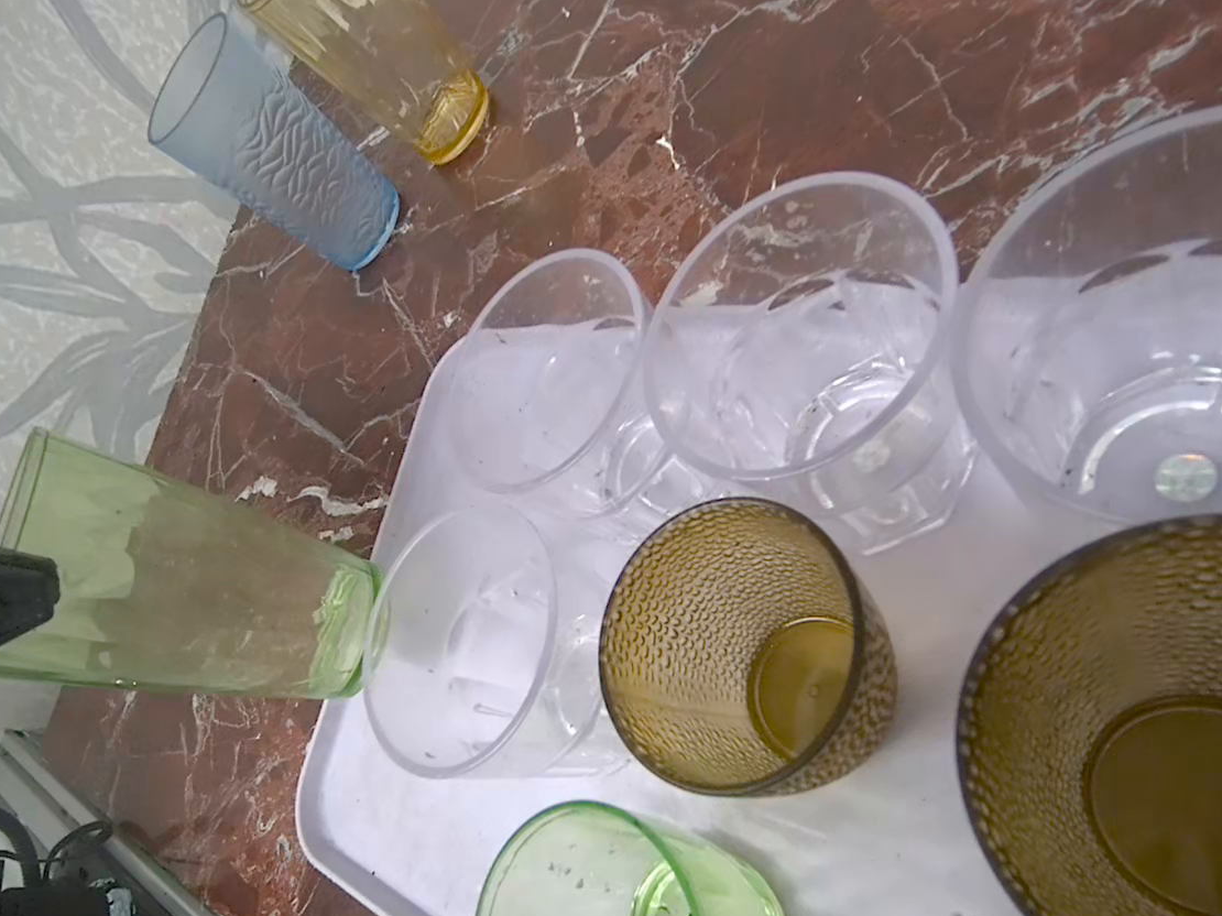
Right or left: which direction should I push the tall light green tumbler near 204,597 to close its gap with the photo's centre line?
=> right
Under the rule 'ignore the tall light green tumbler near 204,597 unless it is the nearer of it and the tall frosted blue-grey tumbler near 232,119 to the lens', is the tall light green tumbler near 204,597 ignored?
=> no
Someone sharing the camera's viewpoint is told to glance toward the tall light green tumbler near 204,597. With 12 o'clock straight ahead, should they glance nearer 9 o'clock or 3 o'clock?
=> 9 o'clock
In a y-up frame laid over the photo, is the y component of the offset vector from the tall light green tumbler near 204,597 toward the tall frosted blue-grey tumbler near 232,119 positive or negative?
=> positive
